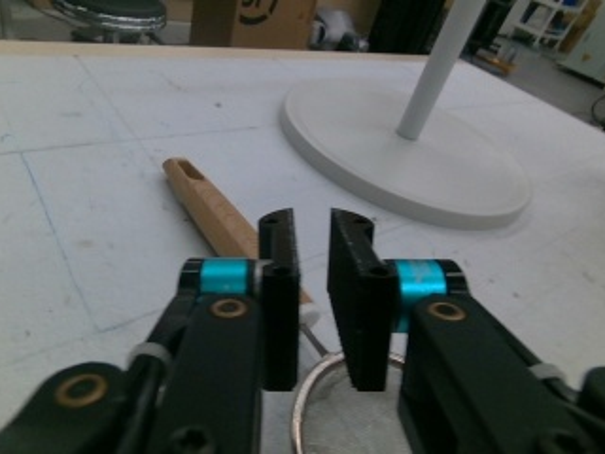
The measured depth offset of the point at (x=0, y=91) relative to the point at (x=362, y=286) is 17 centimetres.
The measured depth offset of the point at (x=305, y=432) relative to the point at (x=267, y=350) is 6 centimetres.
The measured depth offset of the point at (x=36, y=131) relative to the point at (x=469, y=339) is 16 centimetres.
